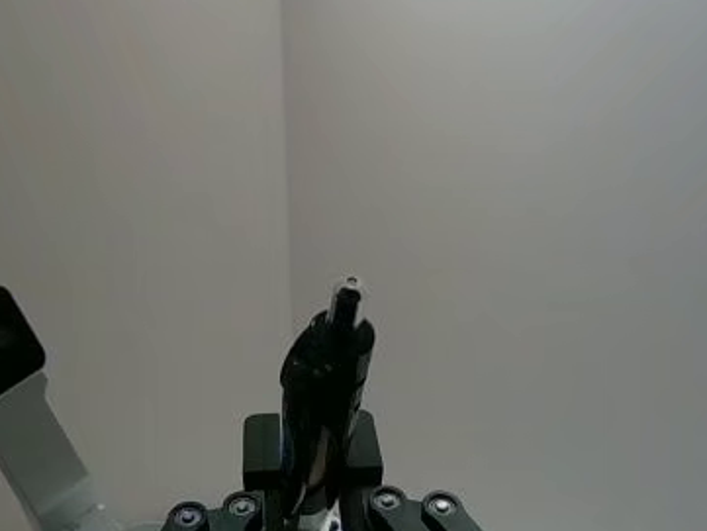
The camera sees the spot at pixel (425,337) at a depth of 79.1 centimeters.
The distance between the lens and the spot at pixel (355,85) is 83.3 centimeters.
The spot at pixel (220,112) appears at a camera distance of 82.4 centimeters.
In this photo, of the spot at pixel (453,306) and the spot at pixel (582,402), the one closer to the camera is the spot at pixel (582,402).
